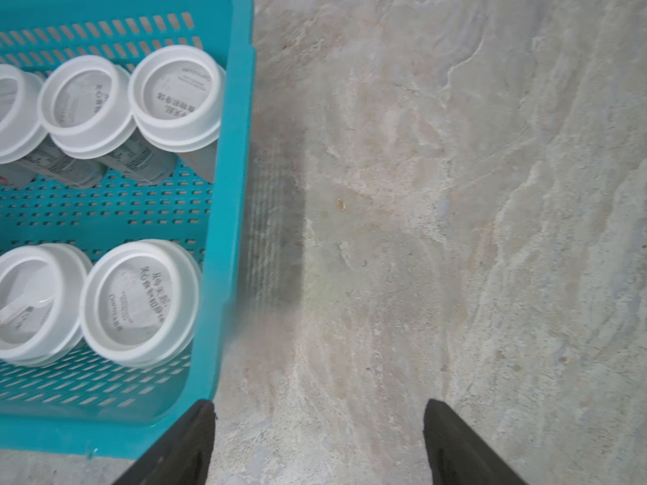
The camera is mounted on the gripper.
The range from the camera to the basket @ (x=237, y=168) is 0.144 metres.
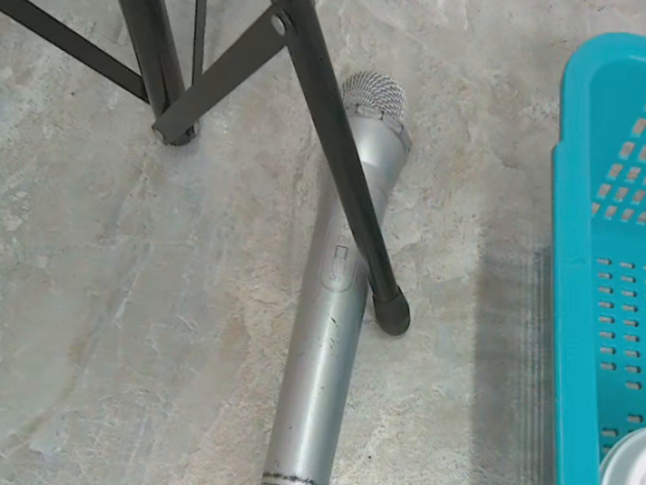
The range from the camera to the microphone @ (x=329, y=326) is 0.295 metres.
